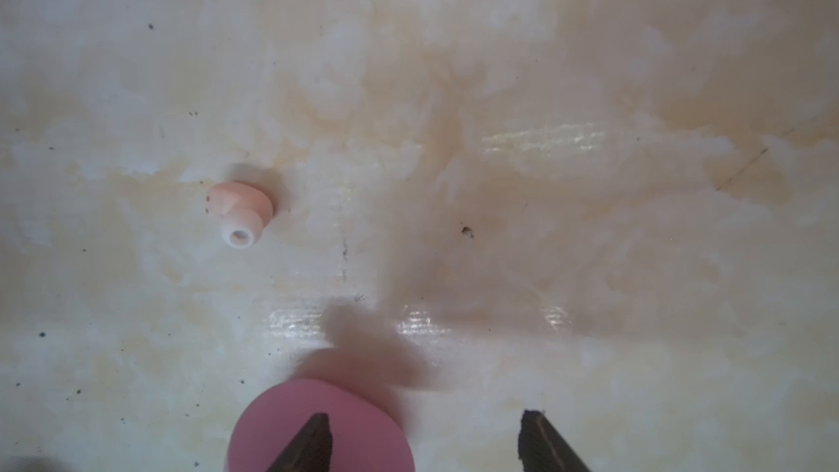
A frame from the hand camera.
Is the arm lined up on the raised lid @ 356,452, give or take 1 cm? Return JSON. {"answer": false}
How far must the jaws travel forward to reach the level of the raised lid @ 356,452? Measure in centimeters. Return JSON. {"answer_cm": 0.9}
